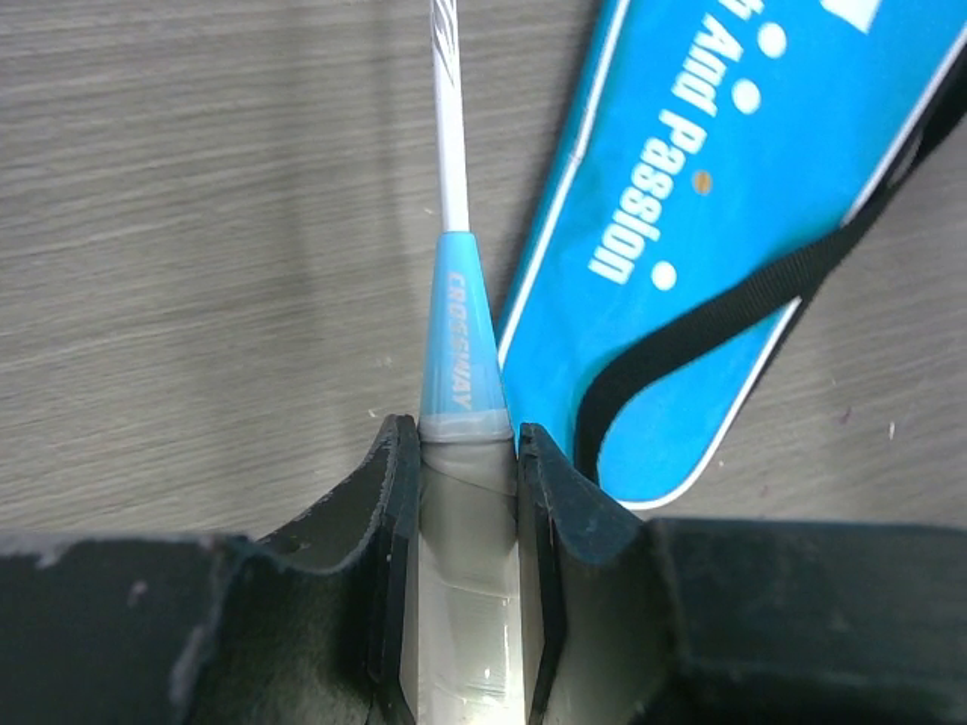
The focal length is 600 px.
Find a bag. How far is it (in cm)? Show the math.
Pixel: (744, 135)
Opposite edges: (575, 94), (825, 276)
Size in pixels = √((825 − 575)² + (276 − 94)²) = 309 px
Real size ≈ 13.0 cm
Depth = focal length × real size ÷ size in pixels = 600 × 13.0 ÷ 309 = 25.2 cm
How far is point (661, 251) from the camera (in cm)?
23.1
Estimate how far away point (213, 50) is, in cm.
20.9
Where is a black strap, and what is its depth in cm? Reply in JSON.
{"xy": [790, 278], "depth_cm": 24.5}
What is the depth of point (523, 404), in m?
0.236
